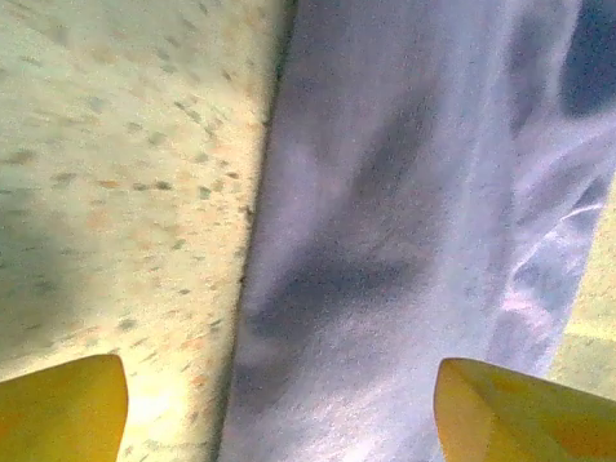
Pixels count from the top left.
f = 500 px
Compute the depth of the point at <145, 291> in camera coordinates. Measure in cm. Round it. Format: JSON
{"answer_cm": 11}
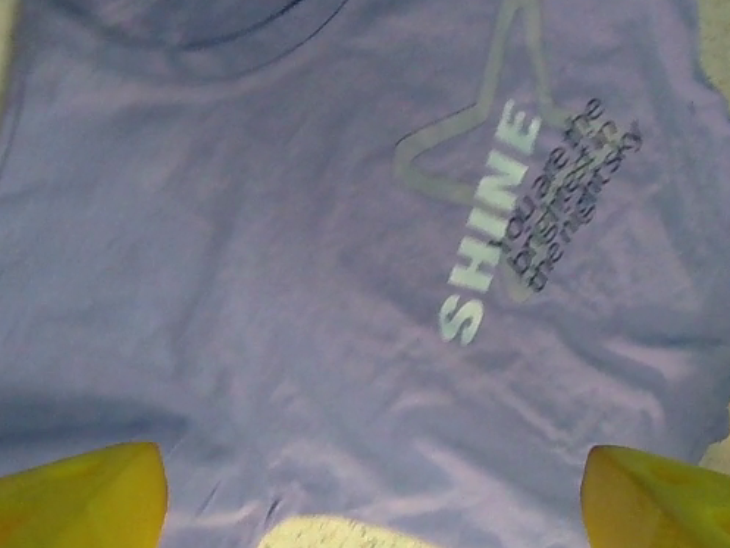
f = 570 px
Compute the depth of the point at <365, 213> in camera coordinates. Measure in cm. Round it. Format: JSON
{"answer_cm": 29}
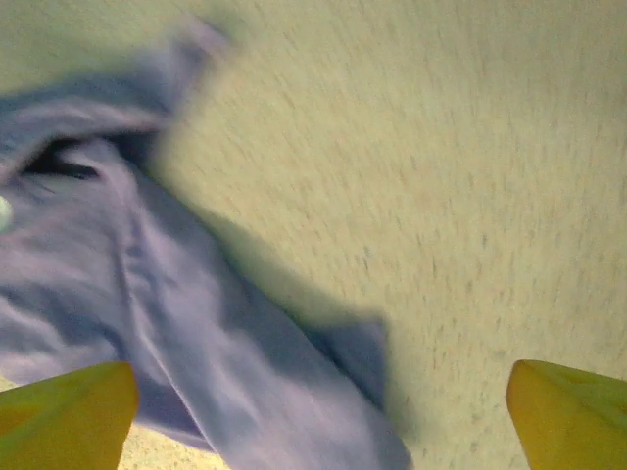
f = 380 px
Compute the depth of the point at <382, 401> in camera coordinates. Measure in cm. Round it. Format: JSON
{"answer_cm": 26}
